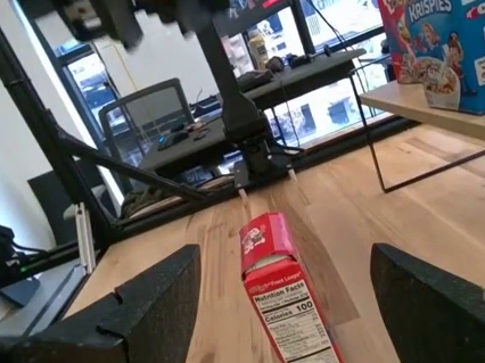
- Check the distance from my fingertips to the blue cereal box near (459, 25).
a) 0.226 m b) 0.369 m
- a) 0.226 m
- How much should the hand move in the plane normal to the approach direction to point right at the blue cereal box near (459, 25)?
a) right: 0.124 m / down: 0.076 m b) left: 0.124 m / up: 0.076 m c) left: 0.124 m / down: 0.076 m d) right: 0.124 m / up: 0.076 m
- d) right: 0.124 m / up: 0.076 m
